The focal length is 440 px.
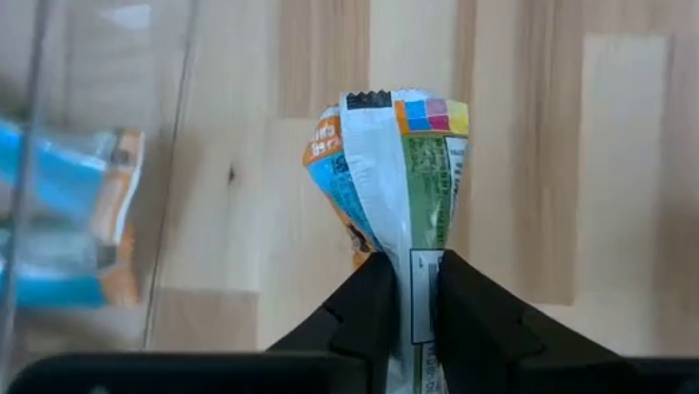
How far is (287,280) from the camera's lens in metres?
0.182

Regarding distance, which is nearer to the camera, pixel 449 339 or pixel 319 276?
pixel 449 339

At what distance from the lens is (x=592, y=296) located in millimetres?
168

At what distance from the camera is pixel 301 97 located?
181 mm

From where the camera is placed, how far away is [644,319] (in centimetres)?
16.6

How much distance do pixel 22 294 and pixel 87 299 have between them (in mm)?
21

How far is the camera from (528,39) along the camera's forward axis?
0.558ft

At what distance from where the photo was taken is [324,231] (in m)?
0.180

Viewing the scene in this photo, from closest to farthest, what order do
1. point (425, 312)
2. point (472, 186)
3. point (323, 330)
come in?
point (323, 330), point (425, 312), point (472, 186)

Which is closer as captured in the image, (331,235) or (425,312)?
(425,312)

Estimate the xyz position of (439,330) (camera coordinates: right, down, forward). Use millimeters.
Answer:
(20, 29, 92)

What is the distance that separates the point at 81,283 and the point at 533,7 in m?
0.203

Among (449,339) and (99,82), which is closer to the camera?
(449,339)

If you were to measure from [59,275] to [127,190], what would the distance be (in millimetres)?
39

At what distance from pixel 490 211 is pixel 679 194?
0.075 meters

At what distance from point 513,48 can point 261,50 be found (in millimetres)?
103

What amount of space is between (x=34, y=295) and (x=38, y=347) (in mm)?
42

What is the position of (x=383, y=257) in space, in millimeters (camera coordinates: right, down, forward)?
(8, 14, 99)

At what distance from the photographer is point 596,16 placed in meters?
0.167

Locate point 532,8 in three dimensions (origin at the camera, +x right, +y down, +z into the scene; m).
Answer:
(0.074, -0.076, 0.170)

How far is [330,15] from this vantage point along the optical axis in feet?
0.587

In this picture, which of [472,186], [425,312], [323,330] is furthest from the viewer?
[472,186]

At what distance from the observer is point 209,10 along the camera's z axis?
18.4 cm
